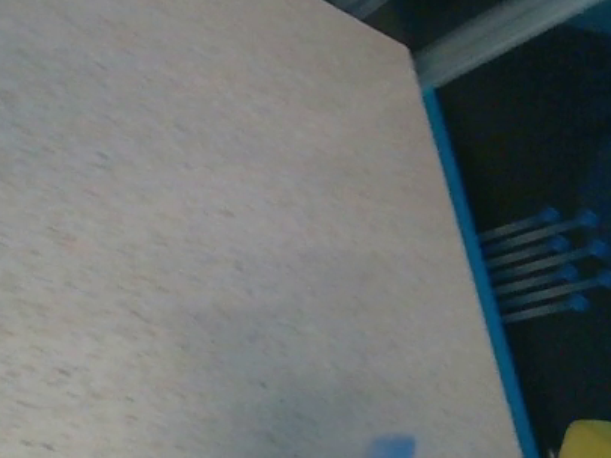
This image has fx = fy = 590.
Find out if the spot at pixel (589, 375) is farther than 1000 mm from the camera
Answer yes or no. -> No.
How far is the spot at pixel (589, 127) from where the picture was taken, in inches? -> Depth: 28.6 in.
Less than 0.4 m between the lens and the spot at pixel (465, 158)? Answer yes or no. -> No.
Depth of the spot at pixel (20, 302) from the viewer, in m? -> That's 0.303 m.
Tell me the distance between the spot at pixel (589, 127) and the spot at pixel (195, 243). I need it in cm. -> Just about 53.6 cm.
